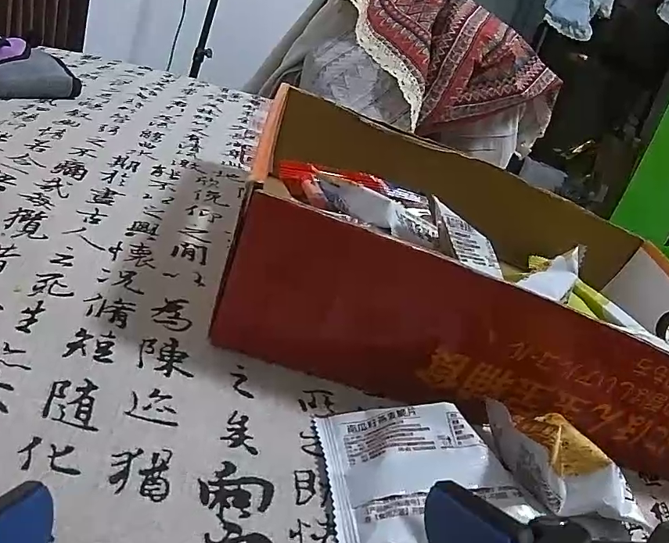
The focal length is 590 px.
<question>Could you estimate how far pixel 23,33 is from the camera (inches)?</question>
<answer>Approximately 30.6 in.</answer>
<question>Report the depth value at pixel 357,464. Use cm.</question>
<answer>It's about 19.5 cm away.</answer>
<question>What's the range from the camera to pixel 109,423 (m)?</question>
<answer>Close to 0.175 m.</answer>
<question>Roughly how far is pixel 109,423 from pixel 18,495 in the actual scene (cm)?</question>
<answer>That's roughly 7.1 cm.</answer>
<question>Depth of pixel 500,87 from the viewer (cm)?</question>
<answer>Looks like 115.8 cm.</answer>
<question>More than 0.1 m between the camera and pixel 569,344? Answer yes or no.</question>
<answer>Yes</answer>
